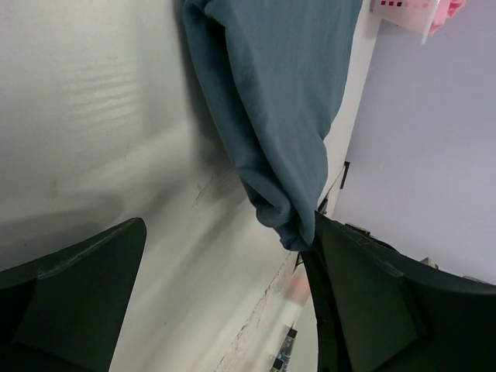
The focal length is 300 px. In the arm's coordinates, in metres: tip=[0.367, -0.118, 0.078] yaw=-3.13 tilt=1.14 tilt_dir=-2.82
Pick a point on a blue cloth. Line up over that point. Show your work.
Blue cloth: at (271, 58)
Where the gripper would land: (149, 197)
Error right in the image ≈ 0.096 m
Error up in the image ≈ 0.059 m
Image right, in the arm's axes = (cos(yaw), sin(yaw)) = (cos(-3.13), sin(-3.13)) = (-1.000, -0.012)
Image up, in the arm's axes = (-sin(yaw), cos(yaw)) = (0.012, -1.000)
Move = error right × image right + error up × image up = 0.096 × (-1.000, -0.012) + 0.059 × (0.012, -1.000) = (-0.095, -0.060) m
Target = tip + move = (0.367, -0.118) + (-0.095, -0.060) = (0.272, -0.178) m
Distance to move = √((-0.095)² + (-0.060)²) = 0.112 m
Lined up before moving (within 0.02 m)? 0.112 ≥ 0.02, so no
